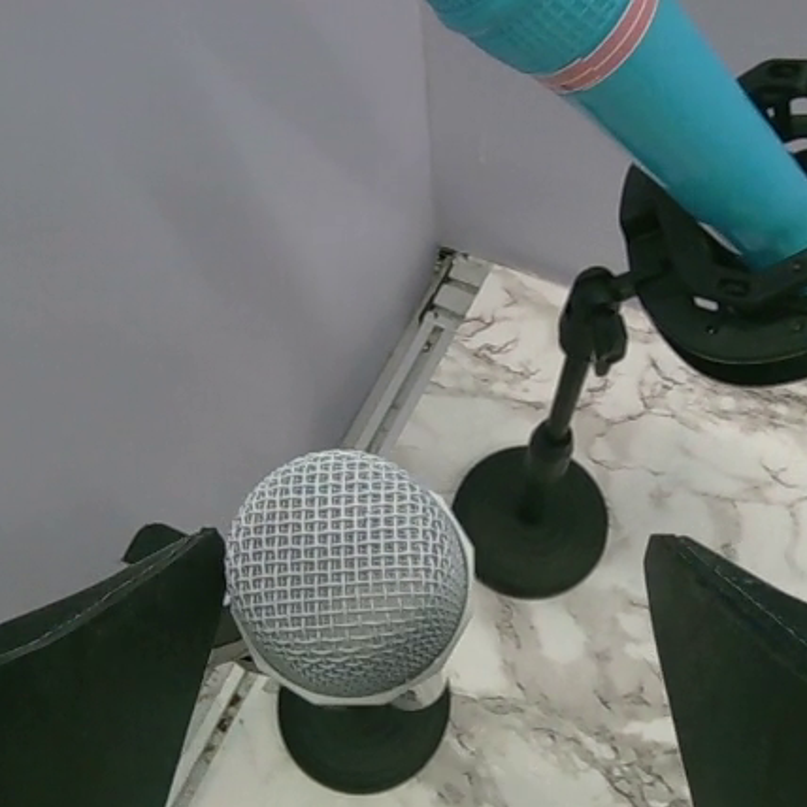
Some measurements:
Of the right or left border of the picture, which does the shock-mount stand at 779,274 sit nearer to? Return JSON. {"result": "right"}
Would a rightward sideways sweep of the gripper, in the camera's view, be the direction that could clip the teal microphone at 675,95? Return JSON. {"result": "yes"}
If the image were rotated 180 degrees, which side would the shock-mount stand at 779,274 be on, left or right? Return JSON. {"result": "left"}
